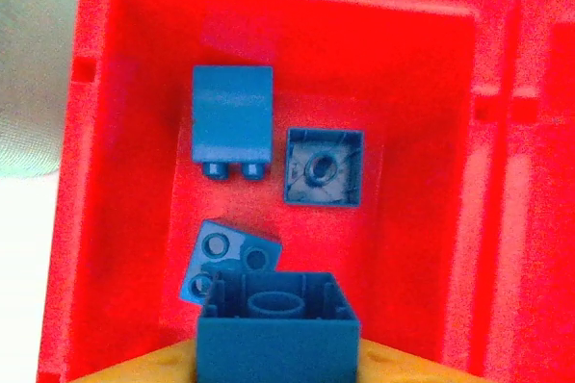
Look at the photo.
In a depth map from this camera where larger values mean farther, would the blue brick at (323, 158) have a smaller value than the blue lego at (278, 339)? no
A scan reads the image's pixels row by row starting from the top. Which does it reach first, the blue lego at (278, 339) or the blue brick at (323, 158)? the blue brick
